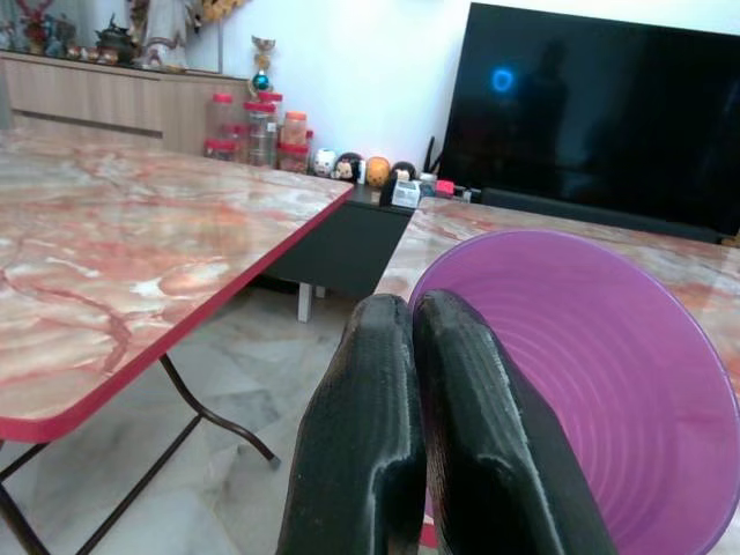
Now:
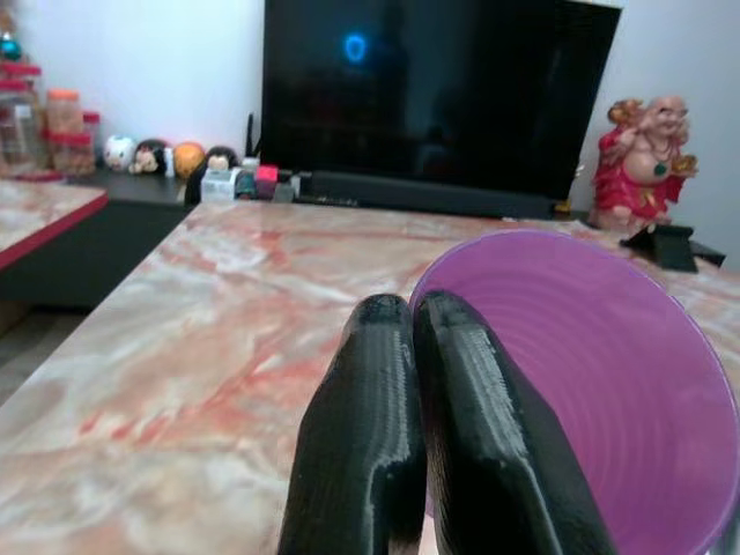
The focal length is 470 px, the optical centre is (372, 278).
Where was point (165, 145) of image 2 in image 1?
[360, 158]
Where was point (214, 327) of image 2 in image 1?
hidden
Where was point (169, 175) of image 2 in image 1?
[360, 182]
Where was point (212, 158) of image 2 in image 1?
[397, 171]
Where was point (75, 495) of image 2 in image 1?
hidden
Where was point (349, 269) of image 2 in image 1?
hidden
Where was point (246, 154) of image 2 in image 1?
[424, 170]
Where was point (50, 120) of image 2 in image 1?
[282, 134]
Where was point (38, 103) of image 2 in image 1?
[278, 121]
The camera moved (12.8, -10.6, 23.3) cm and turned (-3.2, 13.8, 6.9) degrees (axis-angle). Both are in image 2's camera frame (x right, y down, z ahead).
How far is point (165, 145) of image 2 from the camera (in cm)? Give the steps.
In image 1: (360, 158)
Lens distortion: small
Without the rotation = (360, 158) rotated by (3.2, -13.8, -6.9) degrees = (226, 134)
Parallax in x = 226 − 165 = 61 px
Pixels from centre = 226 − 372 = -146 px
Depth = (focal length × move right − pixels from centre × move ahead) / parallax = (470 × 12.8 − (-146) × 23.3) / 61 = (6016 − (-3401.8)) / 61 = 9417.8 / 61 = 154.4 cm
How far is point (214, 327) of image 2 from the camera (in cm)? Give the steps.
In image 1: hidden, so can't triangulate
Estimated depth ≈ 43.1 cm
